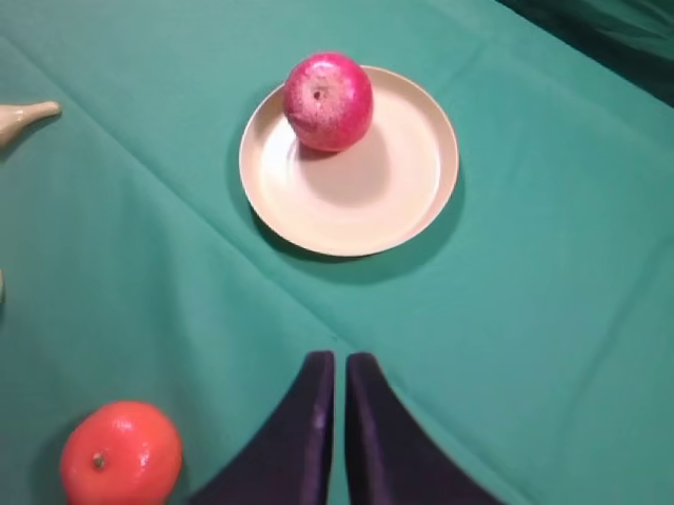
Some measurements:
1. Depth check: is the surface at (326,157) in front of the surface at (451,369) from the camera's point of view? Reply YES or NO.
NO
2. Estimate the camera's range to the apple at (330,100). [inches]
15.6 in
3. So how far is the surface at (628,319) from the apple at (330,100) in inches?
11.2 in
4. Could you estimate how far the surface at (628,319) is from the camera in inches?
15.9 in
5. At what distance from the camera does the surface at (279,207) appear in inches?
17.3 in
